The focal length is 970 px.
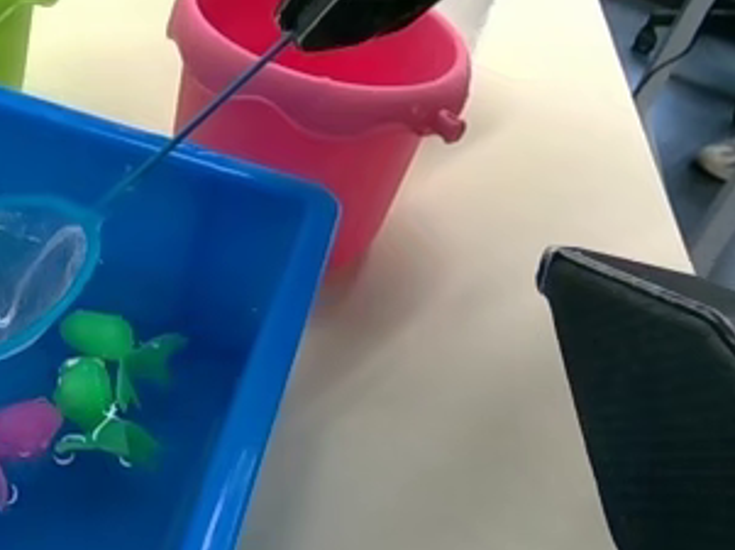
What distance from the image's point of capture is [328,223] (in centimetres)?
25.5

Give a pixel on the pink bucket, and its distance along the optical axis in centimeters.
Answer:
(323,103), 28.0 centimeters

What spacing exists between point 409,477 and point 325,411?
3.3 centimetres

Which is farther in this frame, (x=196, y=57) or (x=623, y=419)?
(x=196, y=57)

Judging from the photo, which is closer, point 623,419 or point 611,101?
point 623,419

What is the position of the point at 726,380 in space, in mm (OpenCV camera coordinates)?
(25, 7, 74)

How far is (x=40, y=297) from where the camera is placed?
251mm

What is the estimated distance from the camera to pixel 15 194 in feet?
0.933

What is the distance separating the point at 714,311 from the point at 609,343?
0.014 m

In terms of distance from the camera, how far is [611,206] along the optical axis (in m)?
0.477

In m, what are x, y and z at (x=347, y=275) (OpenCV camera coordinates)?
(-0.009, 0.000, 0.375)

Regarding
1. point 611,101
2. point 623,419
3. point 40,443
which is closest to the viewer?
point 623,419

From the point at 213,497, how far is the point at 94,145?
121mm

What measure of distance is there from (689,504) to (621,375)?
0.045 feet

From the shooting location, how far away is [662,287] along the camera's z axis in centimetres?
8.5

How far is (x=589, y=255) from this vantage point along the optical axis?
0.097 meters

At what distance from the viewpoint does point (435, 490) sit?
301 millimetres

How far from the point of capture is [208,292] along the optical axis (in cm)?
28.4
